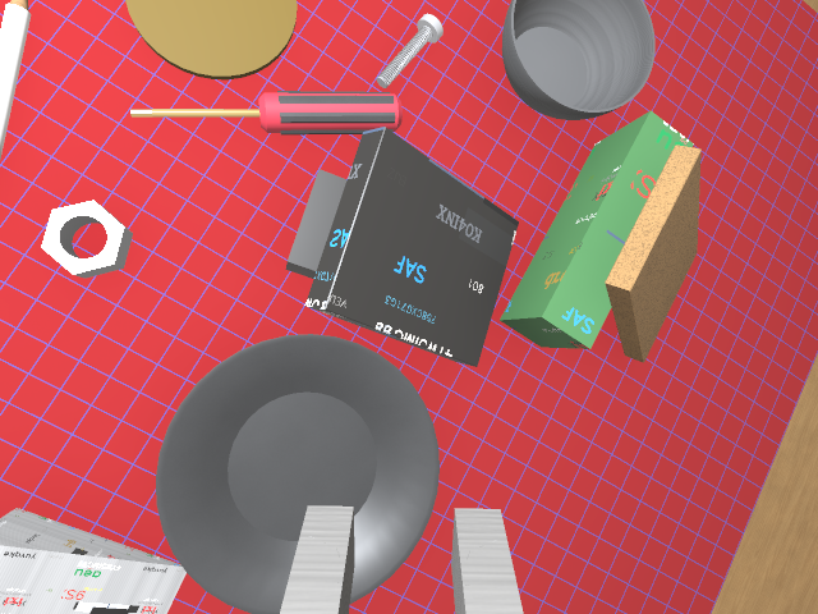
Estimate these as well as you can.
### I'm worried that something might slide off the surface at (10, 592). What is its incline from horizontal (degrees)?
about 27°

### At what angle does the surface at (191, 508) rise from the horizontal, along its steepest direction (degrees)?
about 31°

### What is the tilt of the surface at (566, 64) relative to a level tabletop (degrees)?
about 0°

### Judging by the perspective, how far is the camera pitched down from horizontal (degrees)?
about 76°

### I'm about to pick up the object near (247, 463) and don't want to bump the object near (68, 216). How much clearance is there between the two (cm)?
about 6.8 centimetres

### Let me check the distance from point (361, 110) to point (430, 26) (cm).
about 7.0 centimetres

